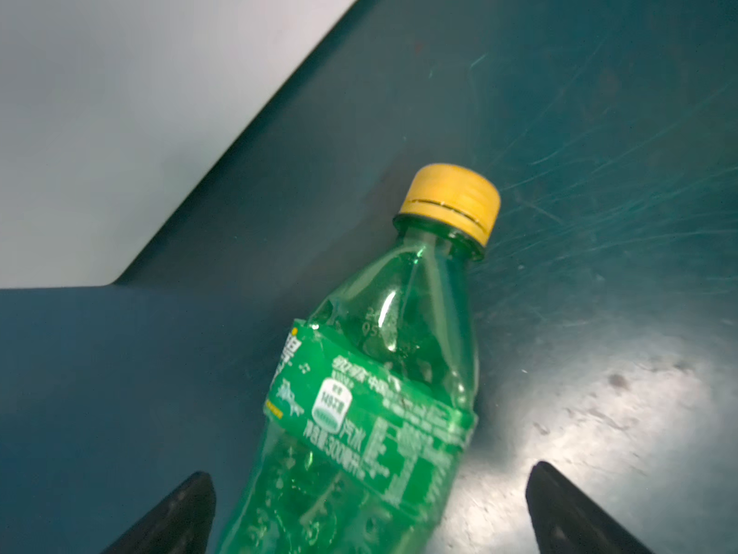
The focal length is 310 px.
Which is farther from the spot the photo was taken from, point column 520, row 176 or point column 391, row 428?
Point column 520, row 176, by depth.
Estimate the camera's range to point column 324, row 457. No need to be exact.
Somewhere near 0.09 m.
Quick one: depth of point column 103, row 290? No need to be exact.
I'd say 0.15 m.
